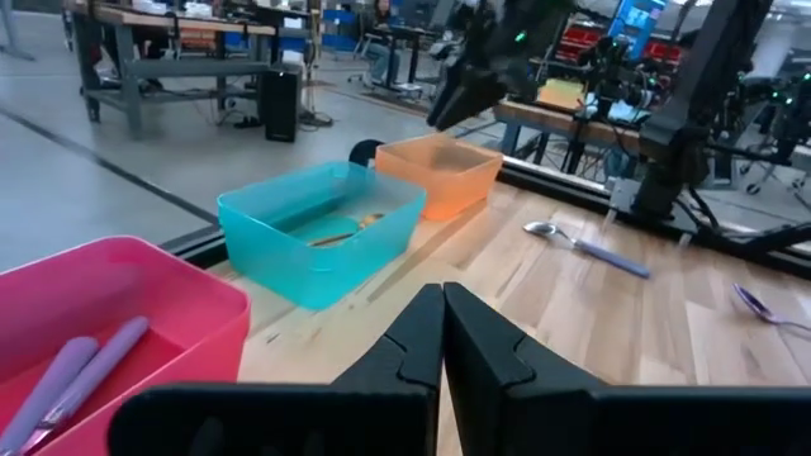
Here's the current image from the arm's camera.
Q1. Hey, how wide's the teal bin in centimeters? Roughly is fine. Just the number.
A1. 19

